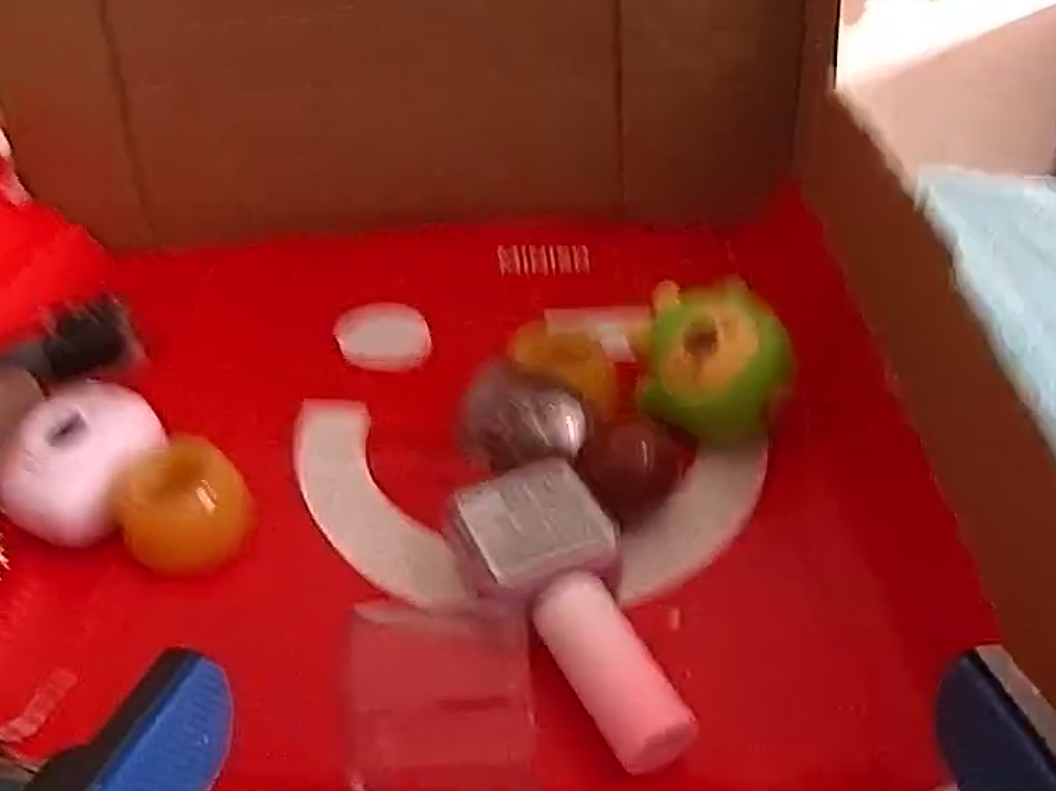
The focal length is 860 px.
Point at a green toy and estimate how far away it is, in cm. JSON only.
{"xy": [713, 357], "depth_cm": 22.7}
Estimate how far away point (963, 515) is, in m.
0.175
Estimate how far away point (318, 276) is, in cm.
32.3
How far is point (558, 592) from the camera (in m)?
0.181
